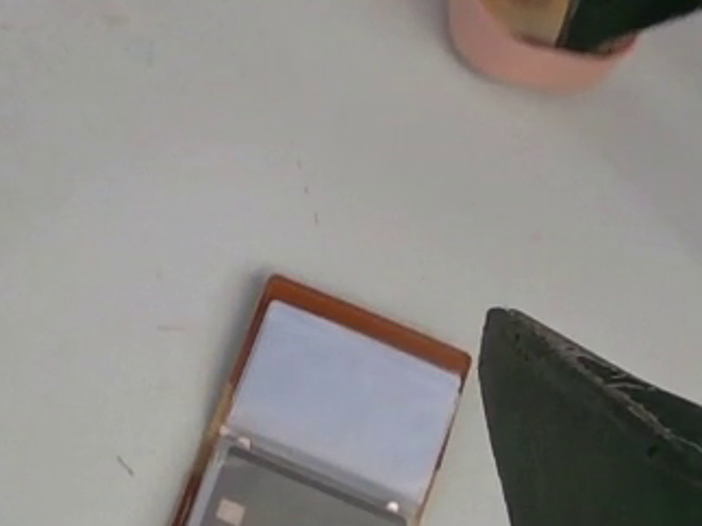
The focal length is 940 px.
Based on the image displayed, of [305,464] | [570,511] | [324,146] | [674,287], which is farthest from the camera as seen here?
[674,287]

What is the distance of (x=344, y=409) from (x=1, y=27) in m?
0.262

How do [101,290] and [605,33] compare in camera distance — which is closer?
[101,290]

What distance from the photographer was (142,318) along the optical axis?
1.413 feet

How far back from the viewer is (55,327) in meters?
0.416

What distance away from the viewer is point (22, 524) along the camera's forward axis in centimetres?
38.2

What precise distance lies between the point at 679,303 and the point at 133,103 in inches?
12.13

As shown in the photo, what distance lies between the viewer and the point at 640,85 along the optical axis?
57.7 centimetres

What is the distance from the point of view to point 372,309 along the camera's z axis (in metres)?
0.470

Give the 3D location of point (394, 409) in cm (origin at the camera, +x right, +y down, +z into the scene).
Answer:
(1.8, 6.6, 43.6)

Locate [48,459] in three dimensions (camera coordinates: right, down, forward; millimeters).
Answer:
(-131, 85, 395)

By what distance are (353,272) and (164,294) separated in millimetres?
96

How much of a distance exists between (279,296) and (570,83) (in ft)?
0.707

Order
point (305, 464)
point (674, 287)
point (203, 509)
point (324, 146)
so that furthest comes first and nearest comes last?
1. point (674, 287)
2. point (324, 146)
3. point (305, 464)
4. point (203, 509)

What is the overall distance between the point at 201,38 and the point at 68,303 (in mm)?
167

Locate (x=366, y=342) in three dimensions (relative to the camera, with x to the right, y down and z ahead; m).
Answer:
(0.005, 0.037, 0.447)

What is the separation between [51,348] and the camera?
0.412 metres

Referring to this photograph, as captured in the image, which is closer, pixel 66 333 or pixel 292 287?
pixel 66 333

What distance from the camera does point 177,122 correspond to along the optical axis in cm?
47.4

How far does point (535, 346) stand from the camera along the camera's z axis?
12.8 cm

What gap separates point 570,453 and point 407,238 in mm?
376

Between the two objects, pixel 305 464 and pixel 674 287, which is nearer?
pixel 305 464

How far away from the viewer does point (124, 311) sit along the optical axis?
0.429 m
